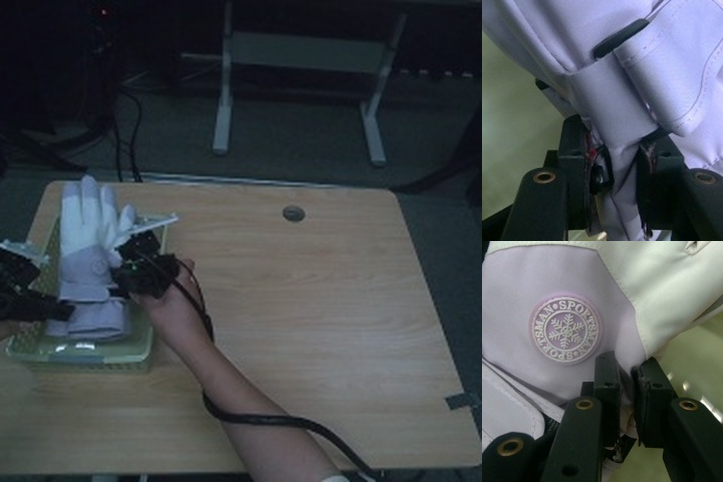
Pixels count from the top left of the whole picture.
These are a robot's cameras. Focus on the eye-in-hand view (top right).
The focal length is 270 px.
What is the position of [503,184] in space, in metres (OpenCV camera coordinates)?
(-0.075, 0.048, 0.194)

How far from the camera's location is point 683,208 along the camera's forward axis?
0.072 m

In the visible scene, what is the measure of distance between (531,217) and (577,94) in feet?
0.127

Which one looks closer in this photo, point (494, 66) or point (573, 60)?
point (573, 60)

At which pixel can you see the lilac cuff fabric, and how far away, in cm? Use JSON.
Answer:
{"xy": [617, 183], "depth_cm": 8.9}

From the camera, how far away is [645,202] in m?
0.081

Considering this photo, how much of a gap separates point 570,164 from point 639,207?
29 millimetres

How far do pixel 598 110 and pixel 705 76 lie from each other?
0.034 m

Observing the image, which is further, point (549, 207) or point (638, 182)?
point (638, 182)

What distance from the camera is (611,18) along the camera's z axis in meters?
0.075

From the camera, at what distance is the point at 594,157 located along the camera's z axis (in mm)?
87

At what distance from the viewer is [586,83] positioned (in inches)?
3.02

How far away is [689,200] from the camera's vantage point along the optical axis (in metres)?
0.068

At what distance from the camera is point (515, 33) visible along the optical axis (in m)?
0.077

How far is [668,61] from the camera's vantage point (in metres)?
0.075

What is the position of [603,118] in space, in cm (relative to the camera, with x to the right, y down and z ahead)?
(0.0, -0.1, 8.1)

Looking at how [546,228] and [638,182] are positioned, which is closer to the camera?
[546,228]

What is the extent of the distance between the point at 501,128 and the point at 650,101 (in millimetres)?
158
